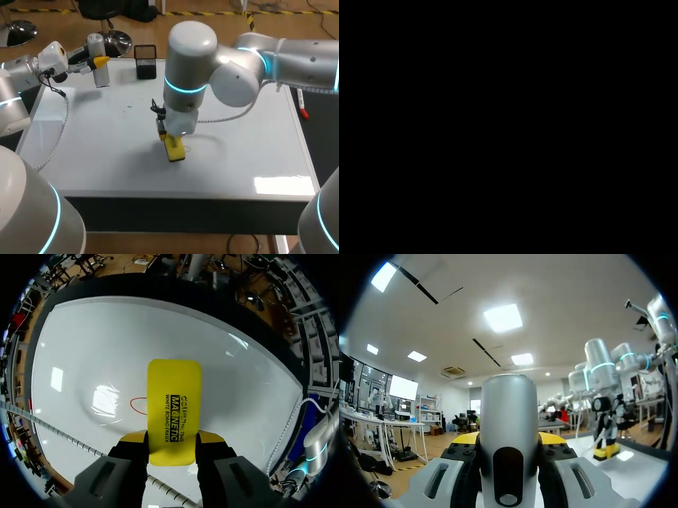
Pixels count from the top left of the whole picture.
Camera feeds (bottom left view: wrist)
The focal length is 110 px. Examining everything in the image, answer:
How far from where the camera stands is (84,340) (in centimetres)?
13.6

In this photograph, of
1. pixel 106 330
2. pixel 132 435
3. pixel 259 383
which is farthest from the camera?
pixel 259 383

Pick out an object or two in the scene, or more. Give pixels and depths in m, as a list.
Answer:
- eraser (173,394): 0.088 m

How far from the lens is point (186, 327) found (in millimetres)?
147

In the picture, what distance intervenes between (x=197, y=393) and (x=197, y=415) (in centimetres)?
1.8

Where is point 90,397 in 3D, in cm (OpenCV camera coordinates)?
(-13.0, 2.2, 14.2)

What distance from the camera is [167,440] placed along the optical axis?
3.40 inches

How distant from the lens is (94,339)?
0.138 metres

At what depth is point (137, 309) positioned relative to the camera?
14.0 cm

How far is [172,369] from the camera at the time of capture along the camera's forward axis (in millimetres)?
89

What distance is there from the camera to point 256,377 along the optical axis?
160mm

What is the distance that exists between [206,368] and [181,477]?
208 millimetres

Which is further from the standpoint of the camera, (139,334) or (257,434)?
(257,434)

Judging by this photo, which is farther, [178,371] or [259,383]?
[259,383]

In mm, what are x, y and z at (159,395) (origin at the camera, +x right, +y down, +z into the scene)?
(-10, 9, 87)

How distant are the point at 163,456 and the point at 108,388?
0.386ft

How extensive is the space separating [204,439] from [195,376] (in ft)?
0.173

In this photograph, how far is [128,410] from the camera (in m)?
0.147
